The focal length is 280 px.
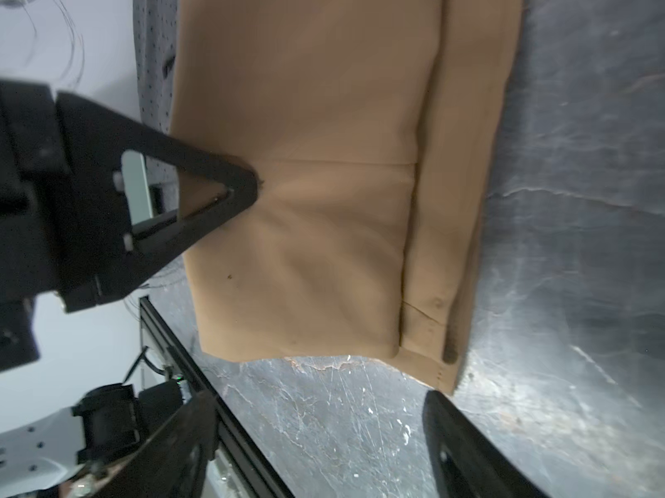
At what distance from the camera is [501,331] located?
0.136m

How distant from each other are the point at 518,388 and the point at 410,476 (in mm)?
90

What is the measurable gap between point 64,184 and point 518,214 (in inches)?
6.90

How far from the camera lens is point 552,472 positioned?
0.125 m

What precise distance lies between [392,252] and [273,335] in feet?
0.249

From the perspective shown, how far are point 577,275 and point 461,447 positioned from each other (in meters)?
0.086

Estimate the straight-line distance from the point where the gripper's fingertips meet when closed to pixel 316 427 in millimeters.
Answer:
162

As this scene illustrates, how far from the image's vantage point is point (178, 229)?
0.408 feet

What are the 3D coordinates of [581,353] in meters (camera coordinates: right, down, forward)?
(0.099, 0.039, 0.117)

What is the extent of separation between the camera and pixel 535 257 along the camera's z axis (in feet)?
0.410

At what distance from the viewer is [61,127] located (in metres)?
0.084

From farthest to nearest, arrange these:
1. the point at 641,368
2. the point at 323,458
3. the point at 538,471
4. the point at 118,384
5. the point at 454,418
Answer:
1. the point at 118,384
2. the point at 323,458
3. the point at 538,471
4. the point at 641,368
5. the point at 454,418

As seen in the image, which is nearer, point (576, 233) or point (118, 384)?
point (576, 233)

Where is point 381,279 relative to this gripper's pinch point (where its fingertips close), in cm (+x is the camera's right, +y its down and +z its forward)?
(3.0, -3.6, 5.0)

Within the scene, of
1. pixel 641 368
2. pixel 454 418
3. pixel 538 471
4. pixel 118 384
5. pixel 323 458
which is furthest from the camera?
pixel 118 384

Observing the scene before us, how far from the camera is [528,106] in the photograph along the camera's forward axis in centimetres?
12.3

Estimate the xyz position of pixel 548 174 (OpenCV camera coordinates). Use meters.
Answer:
(0.089, -0.029, 0.120)

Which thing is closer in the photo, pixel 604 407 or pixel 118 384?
pixel 604 407

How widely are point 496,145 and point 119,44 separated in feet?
2.318

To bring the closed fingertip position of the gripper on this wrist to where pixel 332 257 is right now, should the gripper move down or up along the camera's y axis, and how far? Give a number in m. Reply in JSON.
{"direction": "up", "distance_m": 0.046}

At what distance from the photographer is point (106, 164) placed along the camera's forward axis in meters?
0.095

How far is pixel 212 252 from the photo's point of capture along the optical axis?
0.140 meters

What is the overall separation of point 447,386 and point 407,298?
0.156 feet

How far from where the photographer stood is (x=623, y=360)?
0.109 m

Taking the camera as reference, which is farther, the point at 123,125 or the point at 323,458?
the point at 323,458

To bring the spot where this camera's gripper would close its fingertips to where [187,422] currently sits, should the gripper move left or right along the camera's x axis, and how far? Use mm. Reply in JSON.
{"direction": "left", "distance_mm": 36}

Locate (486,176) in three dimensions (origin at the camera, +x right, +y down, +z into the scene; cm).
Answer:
(7.0, -3.1, 13.2)
